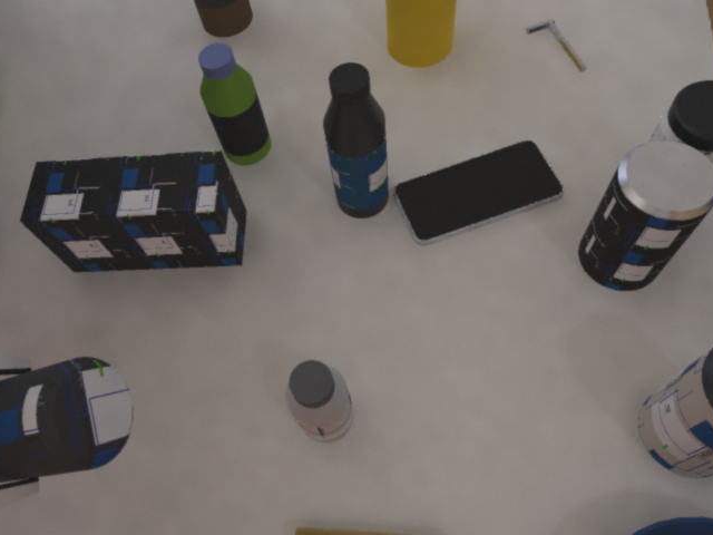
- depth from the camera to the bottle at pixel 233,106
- Approximately 54.3 cm.
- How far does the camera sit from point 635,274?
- Roughly 49.6 cm.
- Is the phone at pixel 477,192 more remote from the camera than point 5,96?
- no
